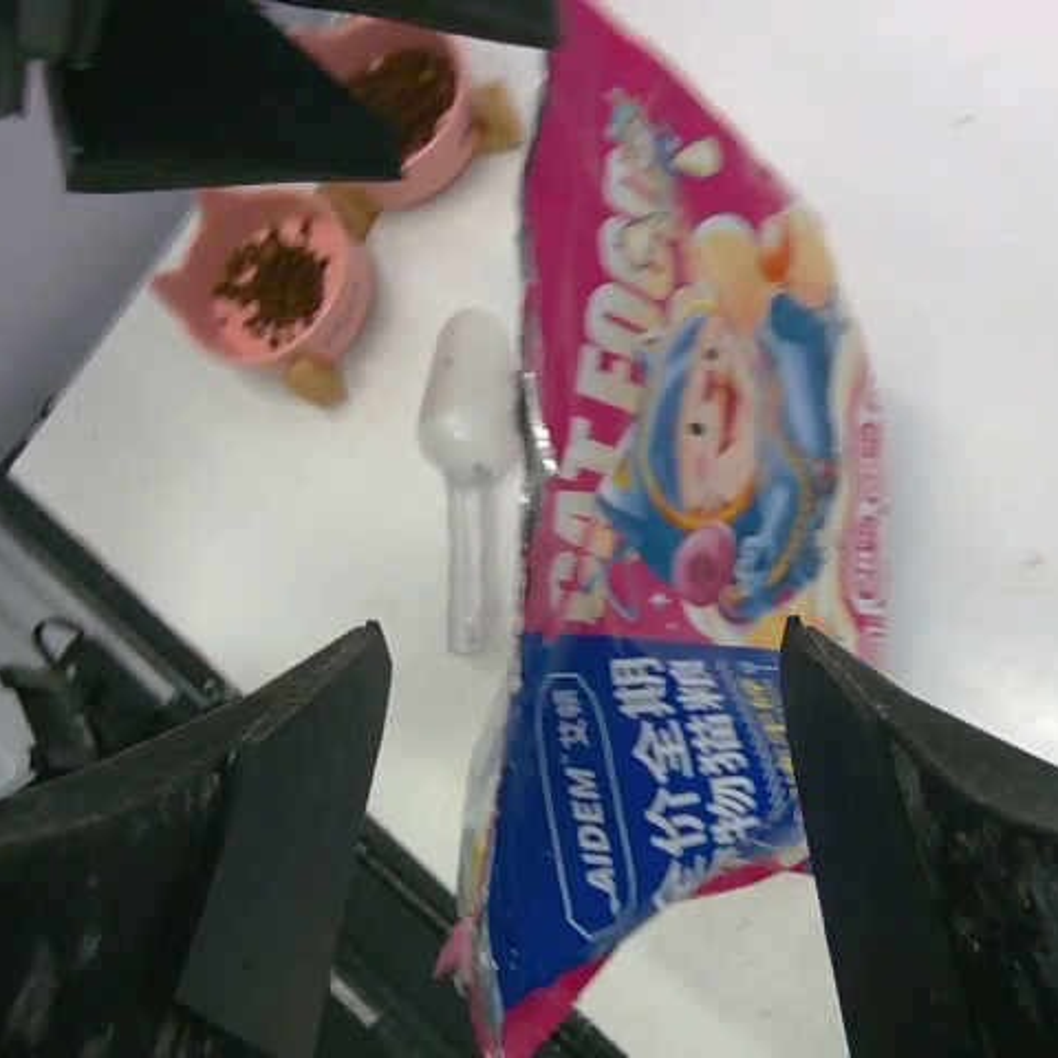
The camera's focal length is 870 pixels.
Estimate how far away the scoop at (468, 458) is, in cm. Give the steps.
Physical size ≈ 22.7 cm
Edges: (462, 309), (477, 651)
Size in pixels = sqrt((477 - 462)^2 + (651 - 309)^2) = 342 px
Depth = focal length * physical size / size in pixels = 870 * 22.7 / 342 = 57.7 cm
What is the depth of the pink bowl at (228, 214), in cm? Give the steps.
Physical size ≈ 14.7 cm
Edges: (155, 277), (373, 277)
Size in pixels = 373 - 155 = 218 px
Depth = focal length * physical size / size in pixels = 870 * 14.7 / 218 = 58.7 cm
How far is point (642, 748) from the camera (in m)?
0.260
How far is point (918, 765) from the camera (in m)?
0.087
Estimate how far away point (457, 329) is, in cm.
57.1
